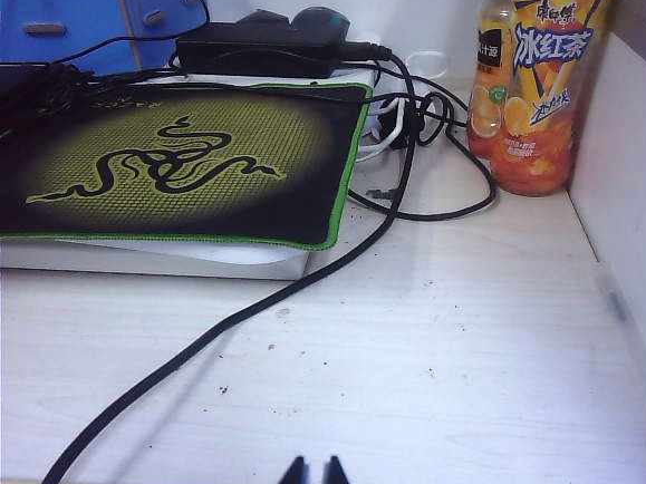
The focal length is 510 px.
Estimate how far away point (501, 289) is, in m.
0.34
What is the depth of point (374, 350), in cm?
29.5
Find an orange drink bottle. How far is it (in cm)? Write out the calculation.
Pixel: (539, 93)
Endpoints: (508, 86), (589, 97)
Apparent size = sqrt((589 - 508)^2 + (97 - 86)^2) = 82 px
True size ≈ 6.4 cm
Depth = focal length * true size / apparent size = 510 * 6.4 / 82 = 39.8 cm
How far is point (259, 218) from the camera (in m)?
0.30
